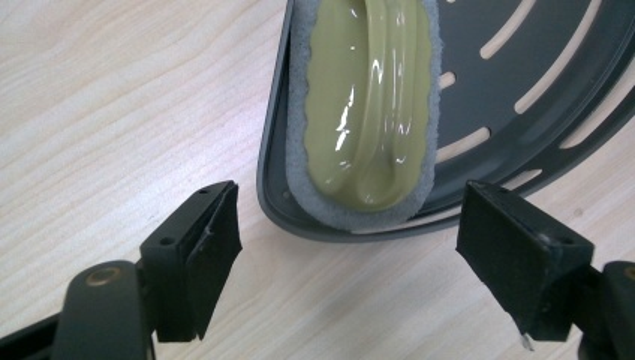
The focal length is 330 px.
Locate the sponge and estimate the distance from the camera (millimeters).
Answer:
(360, 113), 146 millimeters

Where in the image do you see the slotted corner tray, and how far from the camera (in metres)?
(539, 96), 0.202 metres

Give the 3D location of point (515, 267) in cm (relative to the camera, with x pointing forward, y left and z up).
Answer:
(7.4, -4.6, -2.0)

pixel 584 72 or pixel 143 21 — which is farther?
pixel 584 72

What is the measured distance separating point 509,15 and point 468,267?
0.158m

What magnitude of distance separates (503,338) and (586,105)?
0.155 meters

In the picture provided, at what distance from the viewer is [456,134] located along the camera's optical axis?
19.6cm

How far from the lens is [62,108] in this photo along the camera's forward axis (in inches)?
6.73

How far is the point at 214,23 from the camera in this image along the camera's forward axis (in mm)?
179

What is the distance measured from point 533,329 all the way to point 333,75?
121mm

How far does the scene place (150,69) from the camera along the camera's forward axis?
0.576ft

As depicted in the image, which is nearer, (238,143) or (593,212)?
(238,143)

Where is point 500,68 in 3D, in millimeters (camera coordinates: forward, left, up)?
(199, -114, 69)

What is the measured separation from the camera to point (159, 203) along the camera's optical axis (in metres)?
0.178

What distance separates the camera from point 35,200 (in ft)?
0.558

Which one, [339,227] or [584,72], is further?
[584,72]

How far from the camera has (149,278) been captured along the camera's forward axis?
6.5cm

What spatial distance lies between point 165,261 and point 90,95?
154 mm

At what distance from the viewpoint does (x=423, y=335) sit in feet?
0.651
